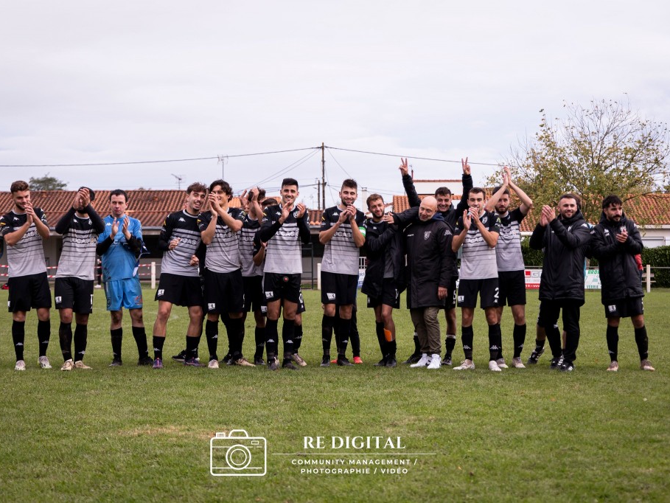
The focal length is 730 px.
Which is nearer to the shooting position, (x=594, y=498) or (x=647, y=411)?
(x=594, y=498)

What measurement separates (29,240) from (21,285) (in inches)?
22.2

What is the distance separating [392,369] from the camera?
29.6 ft

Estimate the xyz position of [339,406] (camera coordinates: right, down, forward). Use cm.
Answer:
(4, 141, 660)

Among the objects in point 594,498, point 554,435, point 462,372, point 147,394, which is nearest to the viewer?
point 594,498

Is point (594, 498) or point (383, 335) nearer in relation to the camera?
point (594, 498)

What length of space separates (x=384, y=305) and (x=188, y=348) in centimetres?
259

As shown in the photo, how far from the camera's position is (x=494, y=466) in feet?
16.0

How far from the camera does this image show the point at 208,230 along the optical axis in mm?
8828

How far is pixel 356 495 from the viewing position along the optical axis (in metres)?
4.45

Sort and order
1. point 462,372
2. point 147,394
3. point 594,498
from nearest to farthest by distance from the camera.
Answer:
1. point 594,498
2. point 147,394
3. point 462,372

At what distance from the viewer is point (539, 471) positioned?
4760 mm

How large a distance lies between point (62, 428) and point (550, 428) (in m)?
3.94

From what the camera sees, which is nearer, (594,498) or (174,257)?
(594,498)

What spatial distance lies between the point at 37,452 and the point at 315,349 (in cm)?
647

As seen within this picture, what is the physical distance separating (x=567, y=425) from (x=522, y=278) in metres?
3.54

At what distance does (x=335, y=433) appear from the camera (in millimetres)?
5649

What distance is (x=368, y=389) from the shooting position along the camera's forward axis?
292 inches

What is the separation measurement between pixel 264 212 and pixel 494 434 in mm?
4396

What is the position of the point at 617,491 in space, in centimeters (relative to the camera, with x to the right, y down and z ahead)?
(170, 144, 439)

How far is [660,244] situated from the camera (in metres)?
50.9

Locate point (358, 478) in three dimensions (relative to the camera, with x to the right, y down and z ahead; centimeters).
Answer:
(15, 149, 477)

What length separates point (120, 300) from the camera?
9.27m
